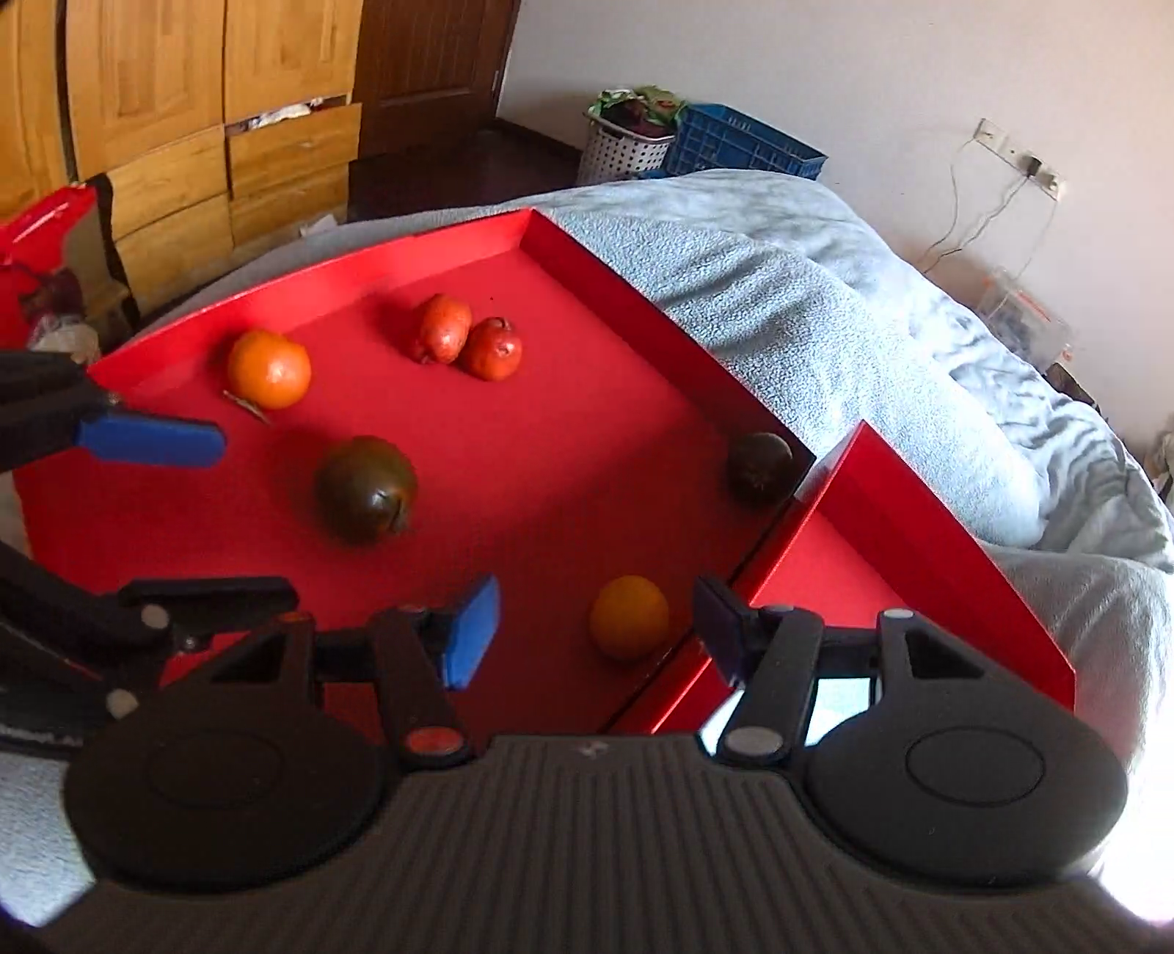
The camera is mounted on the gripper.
Which edge of the image, right or left, should be trimmed inward to remove the small orange located at (266, 365) while keeping the small red fruit located at (491, 356)?
Options: left | right
left
Which side of the image is free of the dark fruit located at (365, 485), right or left?
Options: left | right
right
If this photo were rotated 180 degrees, which side would the small orange located at (266, 365) be on, right or left?
Options: left | right
right
